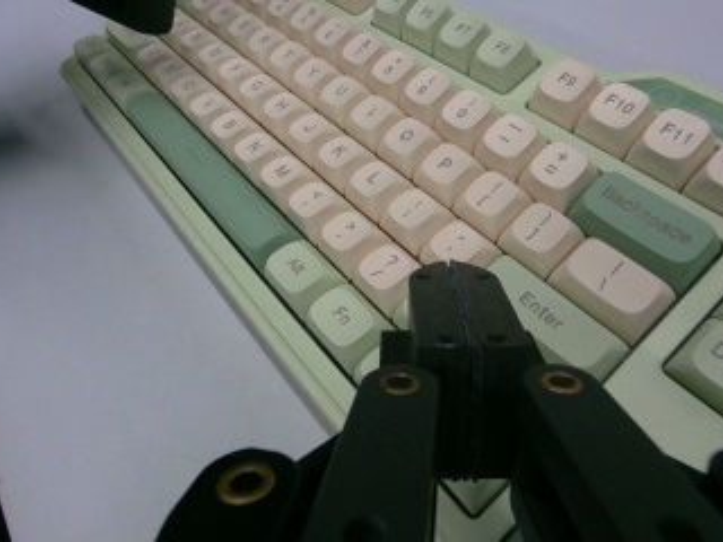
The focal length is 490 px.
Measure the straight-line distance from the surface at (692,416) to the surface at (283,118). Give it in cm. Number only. 16
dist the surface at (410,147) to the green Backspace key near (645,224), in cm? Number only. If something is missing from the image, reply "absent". 8
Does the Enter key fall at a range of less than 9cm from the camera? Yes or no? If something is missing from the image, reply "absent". No
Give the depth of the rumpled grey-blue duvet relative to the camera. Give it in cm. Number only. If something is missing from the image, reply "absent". absent
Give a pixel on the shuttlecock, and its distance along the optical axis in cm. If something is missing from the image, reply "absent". absent
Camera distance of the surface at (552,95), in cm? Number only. 15
